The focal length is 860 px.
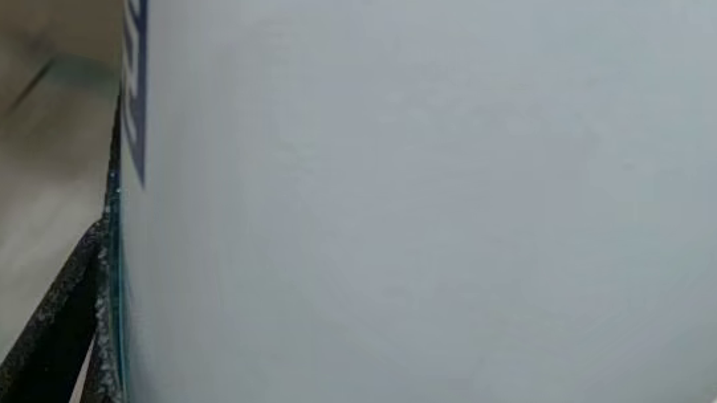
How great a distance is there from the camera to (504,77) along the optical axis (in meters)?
0.045

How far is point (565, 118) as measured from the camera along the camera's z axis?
0.151 ft

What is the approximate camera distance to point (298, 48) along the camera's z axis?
0.155ft

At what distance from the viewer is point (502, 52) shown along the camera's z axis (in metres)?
0.044

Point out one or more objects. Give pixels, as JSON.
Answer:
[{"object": "white bottle", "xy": [488, 237]}]

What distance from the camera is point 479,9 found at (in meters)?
0.044
